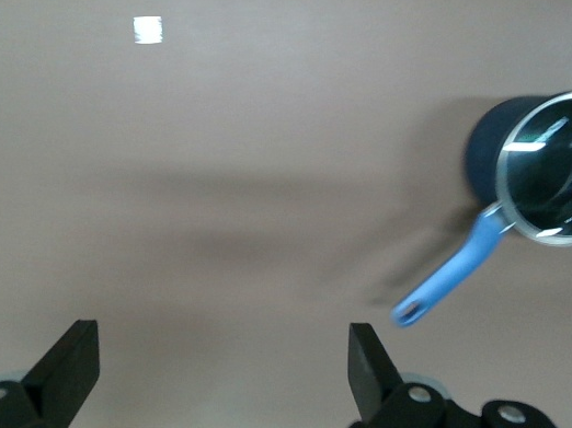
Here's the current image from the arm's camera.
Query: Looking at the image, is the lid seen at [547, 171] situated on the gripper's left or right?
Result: right
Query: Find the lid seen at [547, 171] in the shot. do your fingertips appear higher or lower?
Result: lower
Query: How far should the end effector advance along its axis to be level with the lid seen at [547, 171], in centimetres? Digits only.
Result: 29.3
